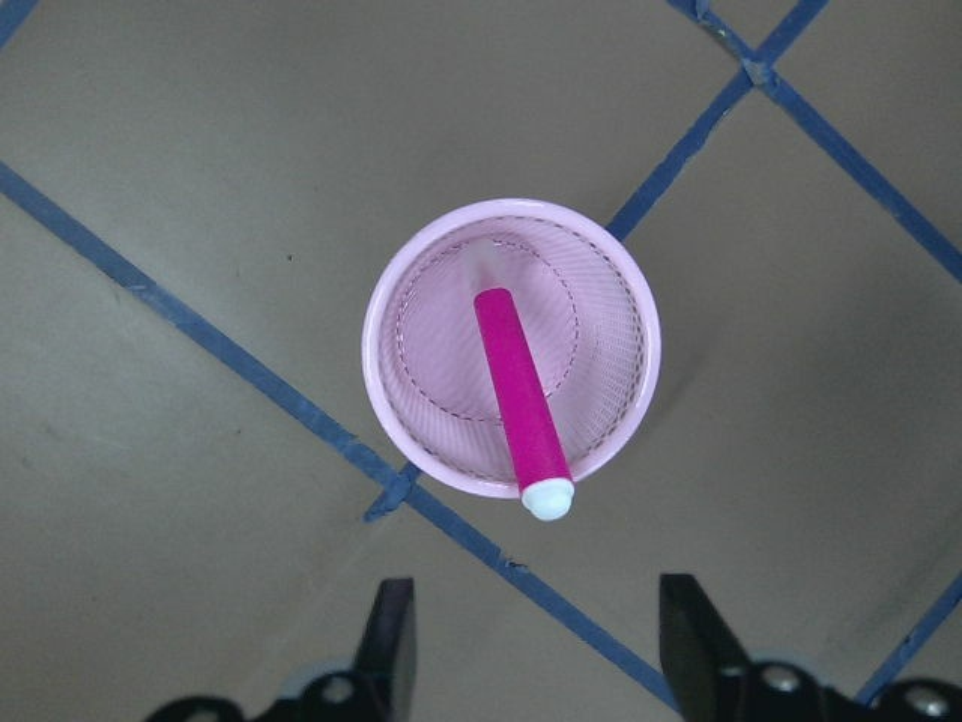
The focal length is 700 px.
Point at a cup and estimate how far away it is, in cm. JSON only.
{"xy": [373, 354], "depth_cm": 20.7}
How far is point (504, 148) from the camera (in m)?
0.30
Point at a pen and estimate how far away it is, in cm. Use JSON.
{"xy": [519, 394], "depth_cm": 21.7}
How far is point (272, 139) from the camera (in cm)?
29.1
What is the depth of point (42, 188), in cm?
28.5
